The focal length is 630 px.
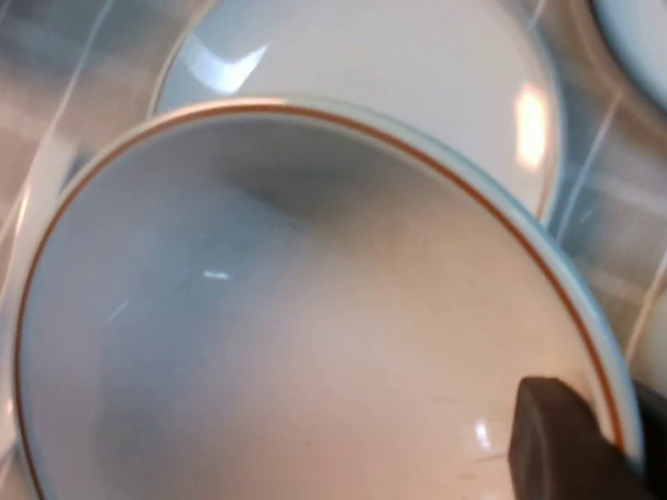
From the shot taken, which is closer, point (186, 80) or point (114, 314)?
point (114, 314)

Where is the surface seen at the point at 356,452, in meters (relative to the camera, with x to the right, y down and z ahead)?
(0.006, 0.050, 0.155)

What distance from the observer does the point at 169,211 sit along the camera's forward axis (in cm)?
15.6

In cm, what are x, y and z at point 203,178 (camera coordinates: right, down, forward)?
(-3.1, -1.7, 15.2)

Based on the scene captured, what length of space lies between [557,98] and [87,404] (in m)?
0.22

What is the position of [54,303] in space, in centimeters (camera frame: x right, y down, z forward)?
(-6.9, 1.3, 15.8)

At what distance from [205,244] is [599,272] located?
190 mm

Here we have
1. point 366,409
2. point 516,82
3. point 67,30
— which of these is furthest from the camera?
point 67,30

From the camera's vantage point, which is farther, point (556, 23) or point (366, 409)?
point (556, 23)

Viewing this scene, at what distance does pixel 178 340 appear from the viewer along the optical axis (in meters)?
0.16

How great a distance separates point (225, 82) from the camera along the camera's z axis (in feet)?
0.94

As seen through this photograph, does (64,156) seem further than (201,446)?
Yes

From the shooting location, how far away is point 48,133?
0.30m

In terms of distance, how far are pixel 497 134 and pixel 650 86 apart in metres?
0.07

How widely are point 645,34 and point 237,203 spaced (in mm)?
219

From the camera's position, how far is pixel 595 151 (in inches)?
11.05

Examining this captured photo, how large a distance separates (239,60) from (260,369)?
17.1 cm

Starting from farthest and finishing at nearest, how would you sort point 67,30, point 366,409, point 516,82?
point 67,30 > point 516,82 > point 366,409

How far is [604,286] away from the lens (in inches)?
10.83

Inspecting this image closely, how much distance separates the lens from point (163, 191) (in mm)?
153

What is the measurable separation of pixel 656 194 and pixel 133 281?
228mm

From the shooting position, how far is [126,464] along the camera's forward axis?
162mm

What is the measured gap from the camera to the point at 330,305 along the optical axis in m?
0.16
